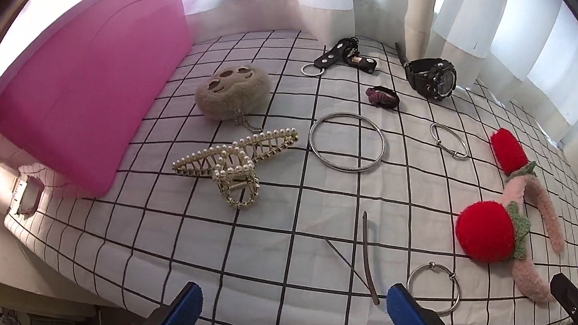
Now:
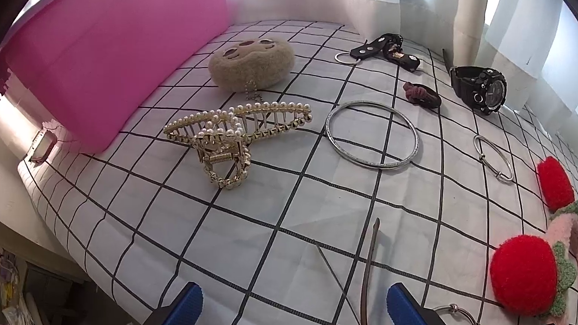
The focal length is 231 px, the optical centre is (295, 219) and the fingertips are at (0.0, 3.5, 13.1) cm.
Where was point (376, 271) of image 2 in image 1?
[371, 248]
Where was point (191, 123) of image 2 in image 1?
[199, 158]
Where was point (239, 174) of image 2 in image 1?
[253, 196]
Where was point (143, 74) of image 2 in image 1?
[127, 112]
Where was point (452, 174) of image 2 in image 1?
[415, 163]
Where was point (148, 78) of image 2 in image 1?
[131, 115]
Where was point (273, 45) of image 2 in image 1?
[251, 73]
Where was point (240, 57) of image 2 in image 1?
[226, 90]
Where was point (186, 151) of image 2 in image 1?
[195, 181]
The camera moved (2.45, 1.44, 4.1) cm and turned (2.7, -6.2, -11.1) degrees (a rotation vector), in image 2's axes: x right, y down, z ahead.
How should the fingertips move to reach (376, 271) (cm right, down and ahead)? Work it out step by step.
Match in image 1: (371, 248)
Lens distortion: too large to triangulate
Depth by eye ≈ 11.8 cm
Right of the camera ≈ 4.4 cm
Down from the camera ≈ 2.8 cm
Offset = (right, down, depth) − fingertips = (4.4, 2.8, 11.8) − (0.0, 3.5, 13.1) = (4.4, -0.7, -1.3) cm
Would the fingertips close on that exact spot? maybe
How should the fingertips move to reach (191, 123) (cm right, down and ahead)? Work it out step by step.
Match in image 1: (199, 158)
Lens distortion: too large to triangulate
Depth by eye ≈ 14.0 cm
Right of the camera ≈ -7.3 cm
Down from the camera ≈ -6.8 cm
Offset = (right, down, depth) − fingertips = (-7.3, -6.8, 14.0) − (0.0, 3.5, 13.1) = (-7.3, -10.3, 0.9) cm
Would the fingertips close on that exact spot? no
